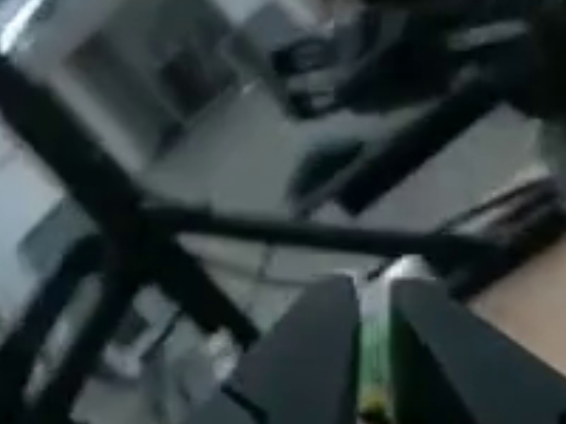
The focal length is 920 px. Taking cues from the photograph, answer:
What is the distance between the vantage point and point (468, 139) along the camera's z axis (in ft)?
3.78

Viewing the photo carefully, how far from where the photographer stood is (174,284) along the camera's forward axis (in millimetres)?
837

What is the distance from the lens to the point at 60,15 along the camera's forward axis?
498.0 centimetres

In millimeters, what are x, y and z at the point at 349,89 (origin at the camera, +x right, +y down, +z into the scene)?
(41, -77, 569)

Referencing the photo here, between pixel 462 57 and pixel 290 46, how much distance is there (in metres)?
0.12

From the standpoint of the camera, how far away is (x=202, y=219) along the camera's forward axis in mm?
823

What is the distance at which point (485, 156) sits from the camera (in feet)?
3.60

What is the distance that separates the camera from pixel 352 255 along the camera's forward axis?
847mm

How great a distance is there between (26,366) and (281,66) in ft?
1.68

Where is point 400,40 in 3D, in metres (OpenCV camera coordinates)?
(0.073, -0.106, 0.567)

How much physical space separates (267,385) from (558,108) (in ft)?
2.27

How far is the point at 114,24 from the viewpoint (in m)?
5.05

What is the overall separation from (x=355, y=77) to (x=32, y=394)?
0.57 metres

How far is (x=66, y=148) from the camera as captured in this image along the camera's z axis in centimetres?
79.8

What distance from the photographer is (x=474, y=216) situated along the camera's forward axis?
915mm

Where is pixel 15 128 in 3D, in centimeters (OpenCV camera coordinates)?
(-23.0, -7.3, 79.7)
